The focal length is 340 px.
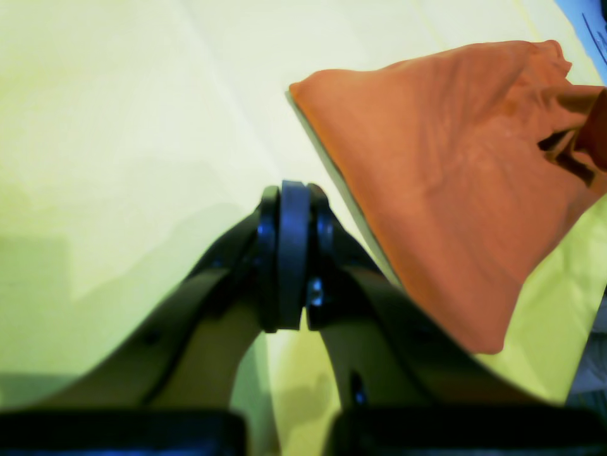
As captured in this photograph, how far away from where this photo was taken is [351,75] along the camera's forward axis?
191 millimetres

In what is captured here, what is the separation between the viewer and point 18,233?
105 millimetres

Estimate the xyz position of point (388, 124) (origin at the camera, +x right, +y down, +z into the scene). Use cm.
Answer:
(4.8, -5.8, 19.7)

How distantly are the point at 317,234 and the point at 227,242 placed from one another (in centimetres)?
2.5

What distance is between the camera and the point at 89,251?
112 millimetres

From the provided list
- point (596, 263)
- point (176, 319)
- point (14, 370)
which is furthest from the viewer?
point (596, 263)

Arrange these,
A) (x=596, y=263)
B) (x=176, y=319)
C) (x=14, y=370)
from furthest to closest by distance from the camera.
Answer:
(x=596, y=263) > (x=14, y=370) > (x=176, y=319)

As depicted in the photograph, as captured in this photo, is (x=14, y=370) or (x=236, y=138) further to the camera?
(x=236, y=138)

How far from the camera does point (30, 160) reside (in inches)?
4.41

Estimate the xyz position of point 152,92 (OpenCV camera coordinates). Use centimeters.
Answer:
(-6.3, -5.6, 14.0)

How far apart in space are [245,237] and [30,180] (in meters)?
0.08

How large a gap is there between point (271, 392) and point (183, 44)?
154 mm

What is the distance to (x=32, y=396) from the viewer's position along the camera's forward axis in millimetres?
95

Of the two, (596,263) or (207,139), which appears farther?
(596,263)

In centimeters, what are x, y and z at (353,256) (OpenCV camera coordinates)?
(1.3, 0.7, 8.9)

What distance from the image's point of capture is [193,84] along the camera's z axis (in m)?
0.15

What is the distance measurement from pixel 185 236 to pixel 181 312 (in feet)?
0.22

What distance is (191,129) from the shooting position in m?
0.14

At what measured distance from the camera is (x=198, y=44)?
15.8 cm

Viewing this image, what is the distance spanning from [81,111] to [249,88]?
0.241ft

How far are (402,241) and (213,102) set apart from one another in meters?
0.12

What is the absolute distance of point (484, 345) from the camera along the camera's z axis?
0.602 ft

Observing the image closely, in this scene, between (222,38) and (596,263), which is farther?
(596,263)
